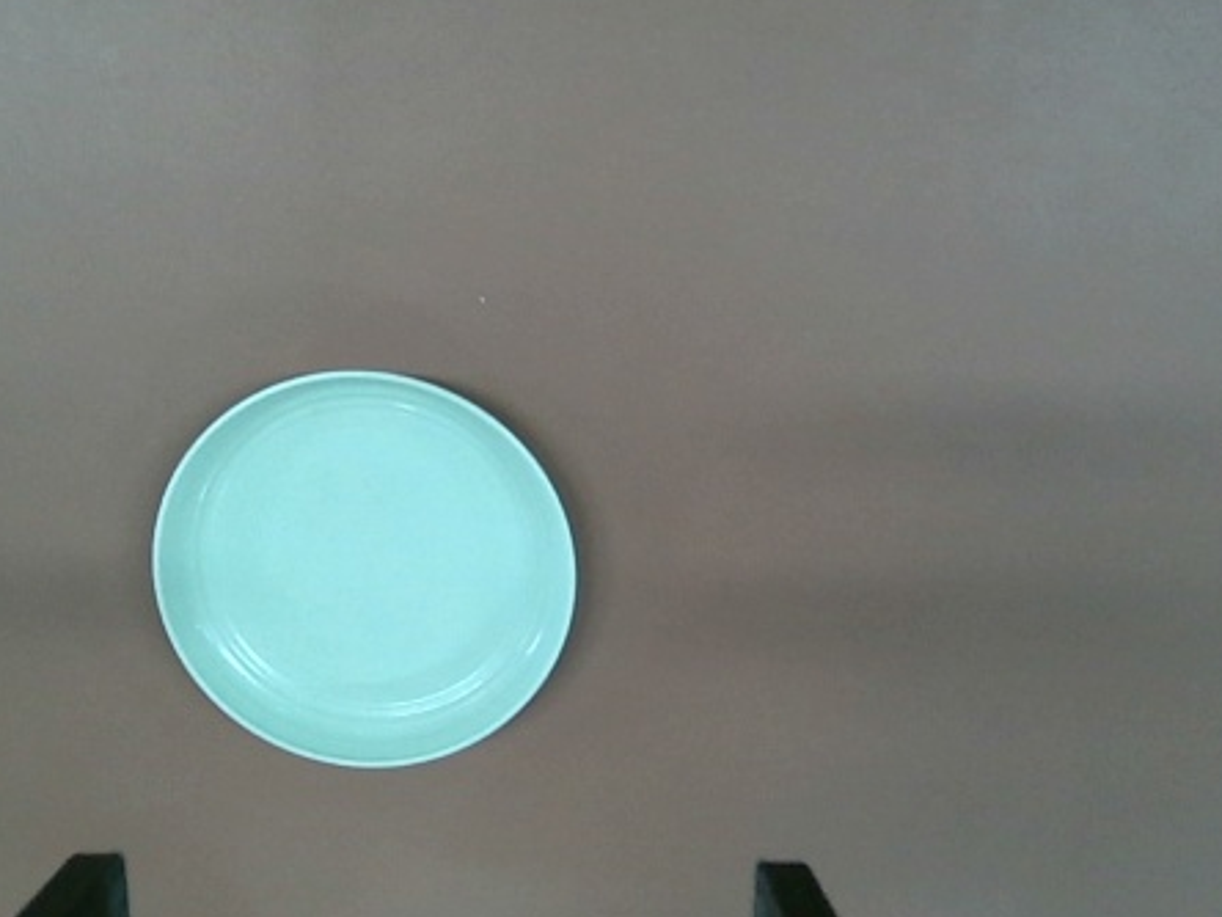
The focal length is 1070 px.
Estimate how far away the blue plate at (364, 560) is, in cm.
51.2
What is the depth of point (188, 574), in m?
0.518
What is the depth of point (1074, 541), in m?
0.511
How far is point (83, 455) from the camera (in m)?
0.513
